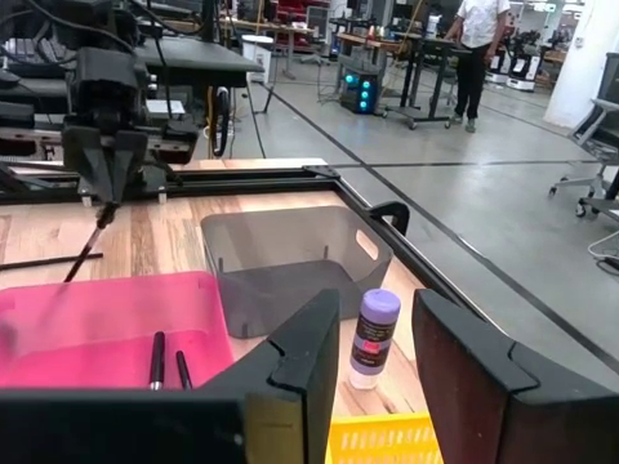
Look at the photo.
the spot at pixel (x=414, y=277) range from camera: 2 feet.
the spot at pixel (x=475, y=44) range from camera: 14 feet.
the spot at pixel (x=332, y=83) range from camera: 20 feet.
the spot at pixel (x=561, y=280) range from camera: 8 feet.
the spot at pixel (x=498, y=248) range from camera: 8 feet.
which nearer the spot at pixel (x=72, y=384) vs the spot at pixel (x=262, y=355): The spot at pixel (x=262, y=355).
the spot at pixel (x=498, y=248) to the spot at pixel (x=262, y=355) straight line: 9 feet.
